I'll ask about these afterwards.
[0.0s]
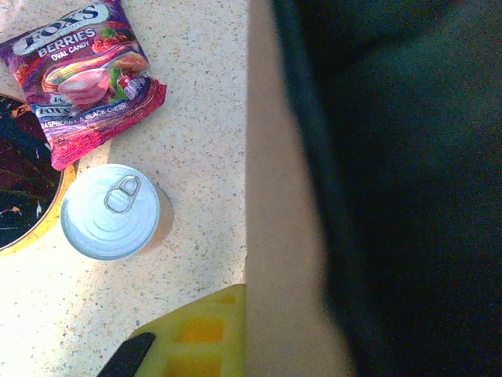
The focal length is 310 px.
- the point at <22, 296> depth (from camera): 0.274 m
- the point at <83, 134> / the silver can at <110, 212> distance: 0.083 m
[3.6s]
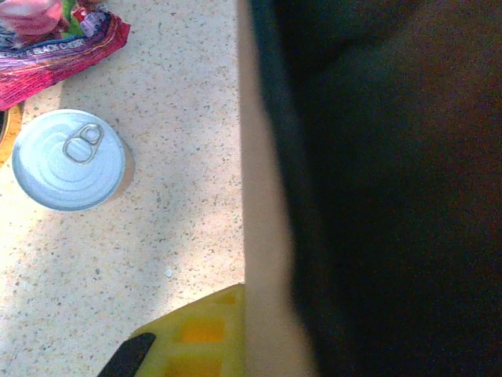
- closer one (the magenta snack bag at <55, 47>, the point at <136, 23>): The magenta snack bag at <55, 47>
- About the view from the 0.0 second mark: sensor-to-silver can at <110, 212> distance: 0.235 m
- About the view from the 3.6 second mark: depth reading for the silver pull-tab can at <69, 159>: 0.221 m
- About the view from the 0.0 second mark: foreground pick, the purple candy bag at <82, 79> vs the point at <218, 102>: The purple candy bag at <82, 79>
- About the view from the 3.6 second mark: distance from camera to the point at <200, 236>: 0.305 m
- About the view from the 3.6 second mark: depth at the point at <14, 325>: 0.262 m
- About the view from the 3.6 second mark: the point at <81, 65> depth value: 0.255 m
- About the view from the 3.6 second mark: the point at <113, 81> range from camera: 0.286 m
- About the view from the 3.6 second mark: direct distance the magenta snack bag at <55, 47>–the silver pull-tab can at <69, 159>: 0.095 m
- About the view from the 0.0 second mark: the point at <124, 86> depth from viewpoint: 0.270 m
